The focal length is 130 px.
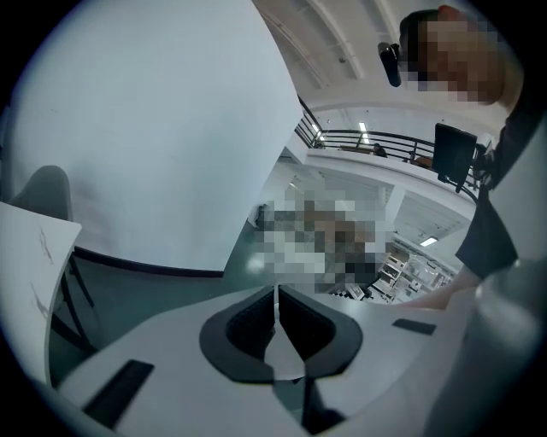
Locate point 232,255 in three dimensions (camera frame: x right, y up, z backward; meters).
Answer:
(-0.692, -0.558, -1.919)

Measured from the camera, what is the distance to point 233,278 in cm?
147.9

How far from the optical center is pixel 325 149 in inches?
108.50

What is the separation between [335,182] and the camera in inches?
145.31

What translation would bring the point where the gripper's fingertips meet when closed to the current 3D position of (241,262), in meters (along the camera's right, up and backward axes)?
(-0.543, -0.600, -1.779)

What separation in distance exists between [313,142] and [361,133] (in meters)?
1.289

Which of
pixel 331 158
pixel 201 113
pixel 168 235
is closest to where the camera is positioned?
pixel 201 113

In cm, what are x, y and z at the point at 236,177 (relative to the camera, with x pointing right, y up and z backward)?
(-34.1, 36.0, -104.3)

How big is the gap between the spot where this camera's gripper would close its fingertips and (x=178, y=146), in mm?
1047

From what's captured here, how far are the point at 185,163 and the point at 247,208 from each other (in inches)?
26.16

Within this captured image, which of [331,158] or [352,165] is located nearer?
[352,165]

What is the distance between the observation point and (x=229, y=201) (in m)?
1.100

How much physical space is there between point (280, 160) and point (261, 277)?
3564 mm

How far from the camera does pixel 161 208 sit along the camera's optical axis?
2.557 feet

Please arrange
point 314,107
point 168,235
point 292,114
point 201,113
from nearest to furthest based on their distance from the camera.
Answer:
1. point 201,113
2. point 168,235
3. point 292,114
4. point 314,107

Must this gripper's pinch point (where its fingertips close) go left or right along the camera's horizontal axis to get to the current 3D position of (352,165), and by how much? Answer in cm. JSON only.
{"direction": "right", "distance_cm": 155.1}

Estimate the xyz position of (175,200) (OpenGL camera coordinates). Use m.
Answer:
(-0.758, 0.150, -0.823)

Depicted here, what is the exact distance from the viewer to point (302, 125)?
285.7 cm

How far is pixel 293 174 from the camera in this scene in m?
4.654

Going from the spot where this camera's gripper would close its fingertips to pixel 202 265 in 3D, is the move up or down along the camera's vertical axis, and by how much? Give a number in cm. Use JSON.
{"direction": "down", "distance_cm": 42.1}

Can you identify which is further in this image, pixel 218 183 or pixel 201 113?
pixel 218 183

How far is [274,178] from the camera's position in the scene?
426.8cm

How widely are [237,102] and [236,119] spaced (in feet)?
0.448

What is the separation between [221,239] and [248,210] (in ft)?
1.281

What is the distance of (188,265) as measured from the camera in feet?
3.564

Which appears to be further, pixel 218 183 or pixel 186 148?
pixel 218 183

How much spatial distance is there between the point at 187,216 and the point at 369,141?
381.9 cm
